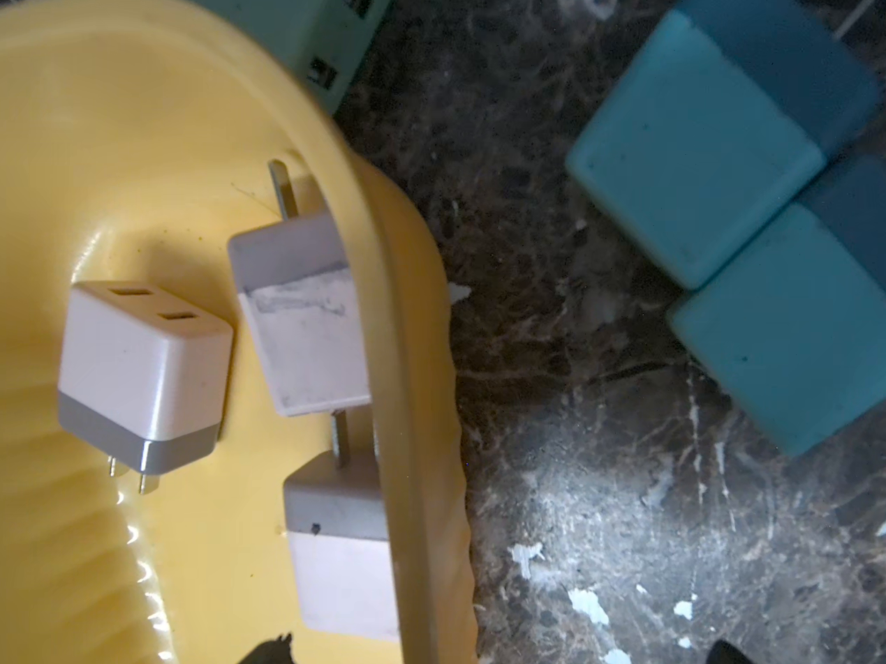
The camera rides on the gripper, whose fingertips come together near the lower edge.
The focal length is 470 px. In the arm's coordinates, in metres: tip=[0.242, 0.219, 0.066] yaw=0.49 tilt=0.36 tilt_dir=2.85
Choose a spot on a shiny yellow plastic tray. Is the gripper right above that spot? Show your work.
Shiny yellow plastic tray: at (53, 142)
Going straight down, the gripper lands at: (539, 524)
Offset right in the picture ≈ -0.114 m
Offset up in the picture ≈ 0.099 m
Picture right, in the arm's axes = (cos(yaw), sin(yaw)) = (cos(0.49), sin(0.49)) = (0.882, 0.471)
Picture up, in the arm's axes = (-sin(yaw), cos(yaw)) = (-0.471, 0.882)
Move = offset right × picture right + offset up × picture up = -0.114 × (0.882, 0.471) + 0.099 × (-0.471, 0.882) = (-0.147, 0.034) m
Target = tip + move = (0.242, 0.219) + (-0.147, 0.034) = (0.095, 0.253) m
Length of the move = √((-0.147)² + 0.034²) = 0.151 m
Lined up (within 0.02 m)? 0.151 ≥ 0.02, so no
